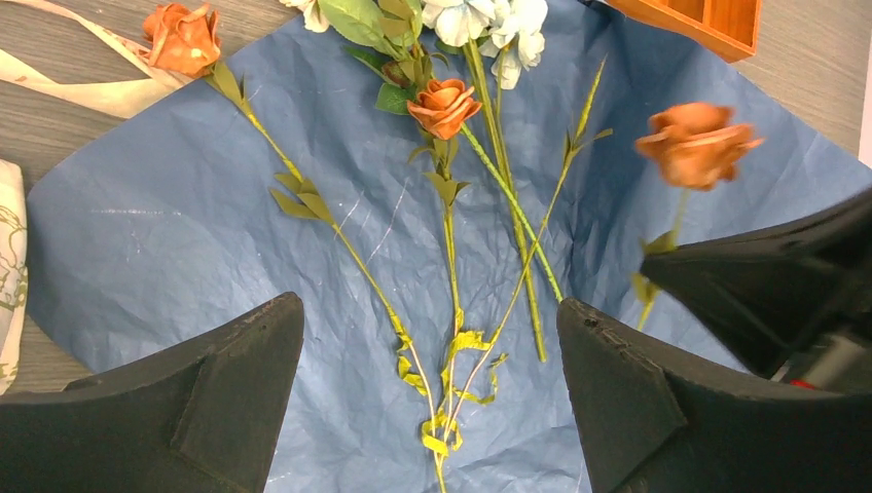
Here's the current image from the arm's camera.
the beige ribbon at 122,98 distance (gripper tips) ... 10.3 in
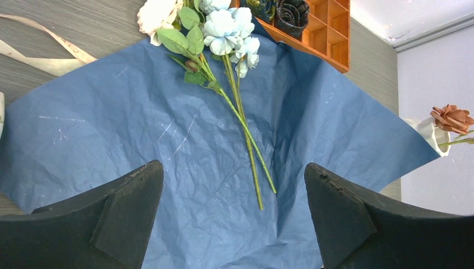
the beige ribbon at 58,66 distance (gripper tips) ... 12.1 in
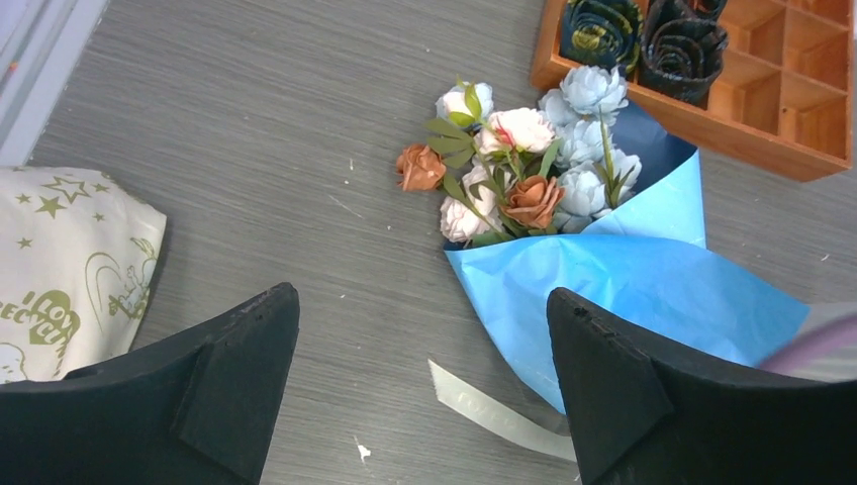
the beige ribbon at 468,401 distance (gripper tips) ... 10.2 in
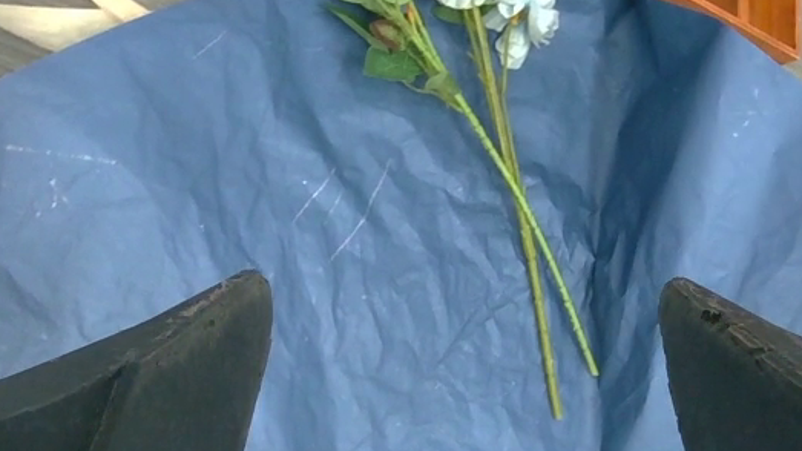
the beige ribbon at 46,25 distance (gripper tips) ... 12.5 in
